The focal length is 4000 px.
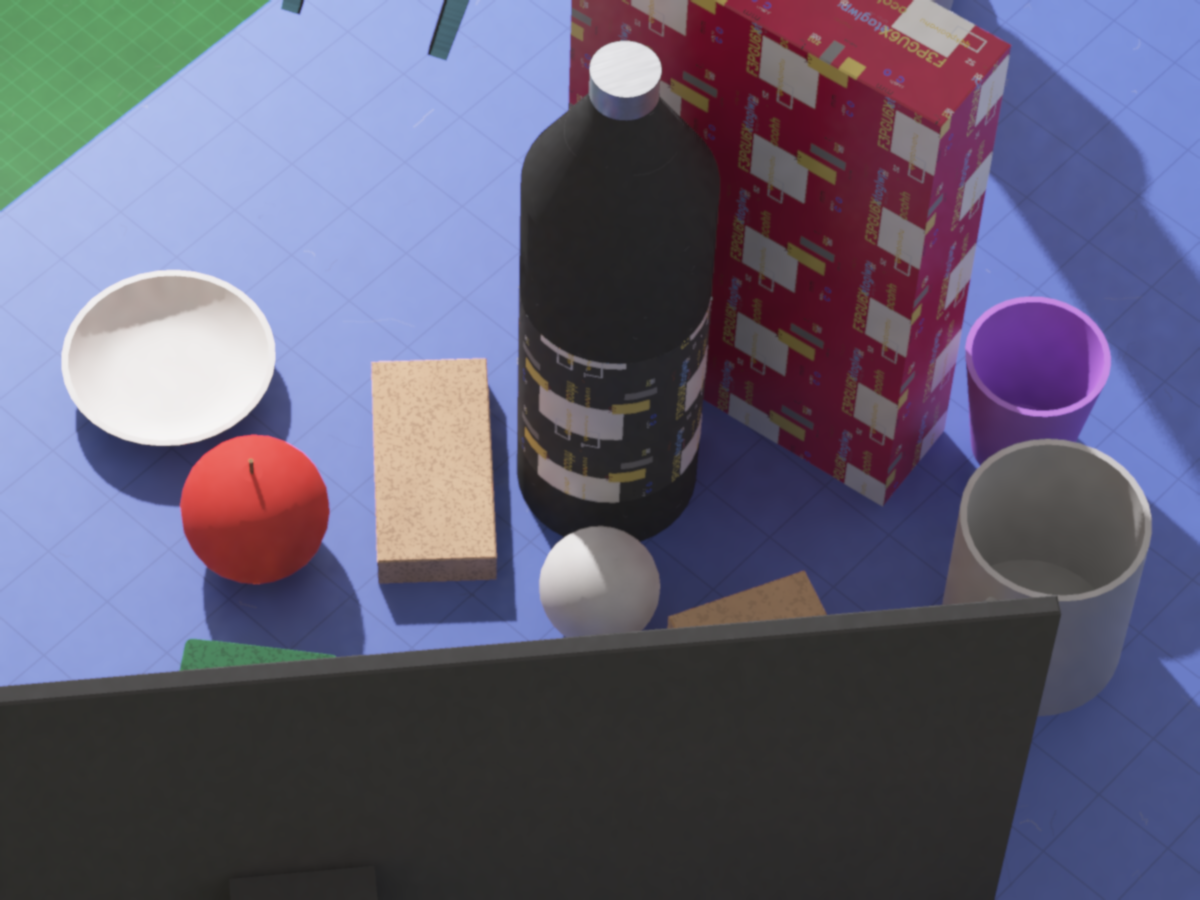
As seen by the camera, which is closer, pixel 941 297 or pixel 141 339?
pixel 941 297

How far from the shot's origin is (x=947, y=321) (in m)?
1.866

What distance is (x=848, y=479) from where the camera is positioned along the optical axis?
1943 mm

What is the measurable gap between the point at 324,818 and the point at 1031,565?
543 millimetres

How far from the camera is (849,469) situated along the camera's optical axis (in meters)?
1.936

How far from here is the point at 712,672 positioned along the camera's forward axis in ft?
4.674

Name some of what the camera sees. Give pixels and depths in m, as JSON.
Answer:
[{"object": "bottle", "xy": [614, 305], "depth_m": 1.759}, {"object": "cup", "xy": [1032, 373], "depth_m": 1.956}]

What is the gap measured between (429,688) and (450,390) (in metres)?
0.550

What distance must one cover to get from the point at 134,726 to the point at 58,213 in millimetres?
665

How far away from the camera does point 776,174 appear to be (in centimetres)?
179.4

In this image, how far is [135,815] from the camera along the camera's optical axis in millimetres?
1464

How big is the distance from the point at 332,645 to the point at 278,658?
44 mm

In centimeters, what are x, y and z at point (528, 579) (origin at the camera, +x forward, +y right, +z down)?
(191.5, -3.4, 6.2)

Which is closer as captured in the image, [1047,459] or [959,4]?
[1047,459]

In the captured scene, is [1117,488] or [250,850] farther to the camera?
[1117,488]

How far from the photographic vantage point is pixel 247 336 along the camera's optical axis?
1975 mm

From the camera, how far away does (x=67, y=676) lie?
1.879 m

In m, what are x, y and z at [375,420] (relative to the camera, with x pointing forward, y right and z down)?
(1.938, -0.109, -0.014)
